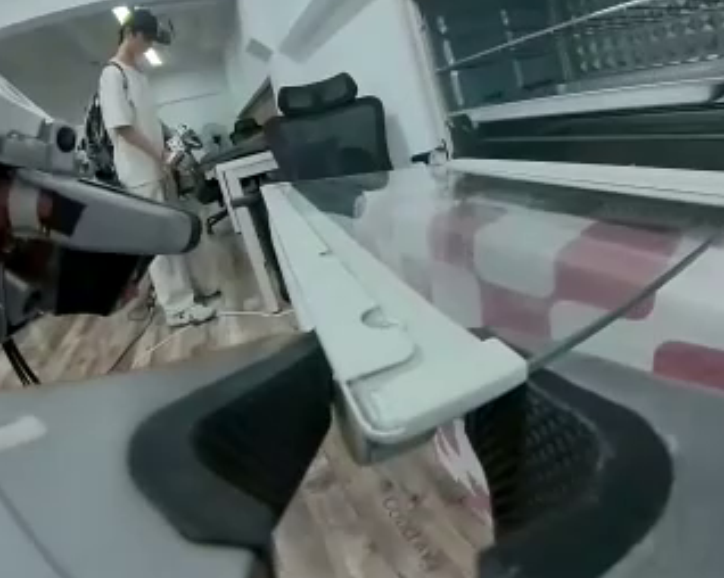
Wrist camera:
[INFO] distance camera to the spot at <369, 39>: 1.260 metres.
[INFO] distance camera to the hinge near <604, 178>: 0.205 metres.
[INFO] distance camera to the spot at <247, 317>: 1.771 metres.
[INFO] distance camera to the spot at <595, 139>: 0.224 metres.
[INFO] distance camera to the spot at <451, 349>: 0.093 metres.
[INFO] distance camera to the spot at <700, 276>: 0.131 metres.
